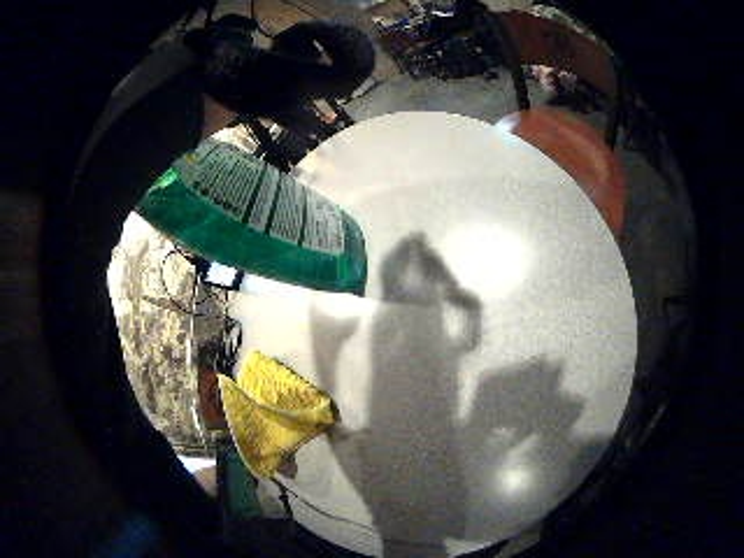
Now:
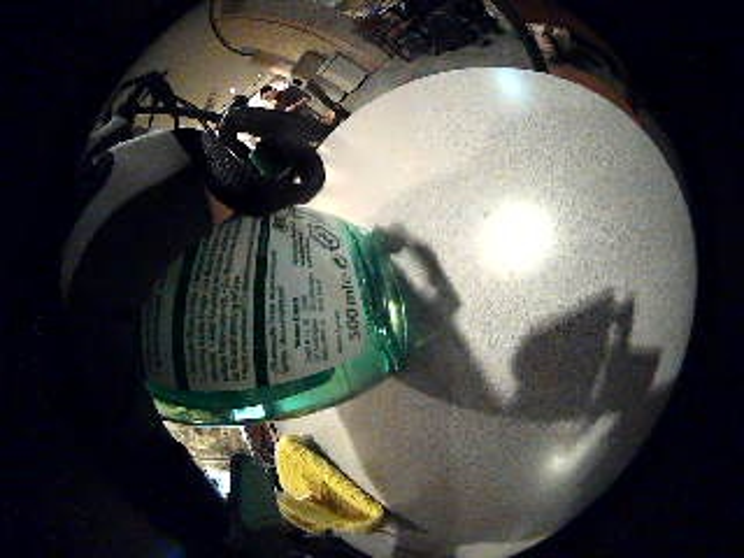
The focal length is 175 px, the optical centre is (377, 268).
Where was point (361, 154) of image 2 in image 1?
[354, 152]
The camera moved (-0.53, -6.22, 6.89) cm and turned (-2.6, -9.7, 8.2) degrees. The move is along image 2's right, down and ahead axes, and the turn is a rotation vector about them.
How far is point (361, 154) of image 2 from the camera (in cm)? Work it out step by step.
Match in image 1: (354, 152)
Lens distortion: too large to triangulate
Estimated depth ≈ 11.6 cm
